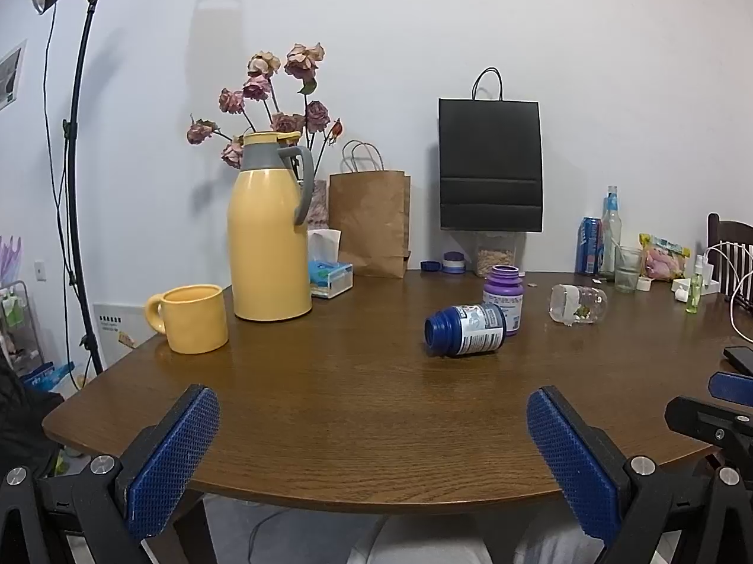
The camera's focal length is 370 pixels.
Question: teleop here, will the blue bottle at (458, 330) fit between the pads at 0.13 meters open? Reply YES or NO.
Answer: YES

Question: The purple bottle at (504, 282) is how far from the yellow mug at (188, 314)?
Answer: 0.443 meters

Question: Where along the depth axis is the tissue box at (330, 280), counting from the camera?
Answer: 0.707 meters

